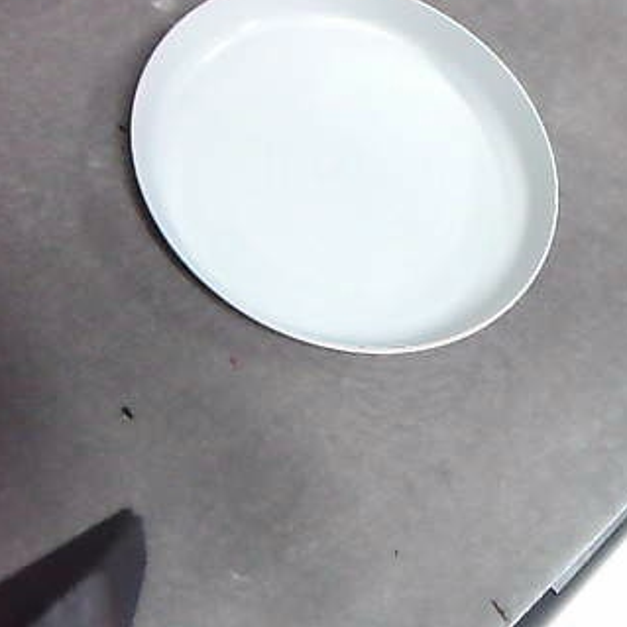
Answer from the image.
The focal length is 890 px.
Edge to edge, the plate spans 187 millimetres.
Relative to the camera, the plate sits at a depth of 393 millimetres.
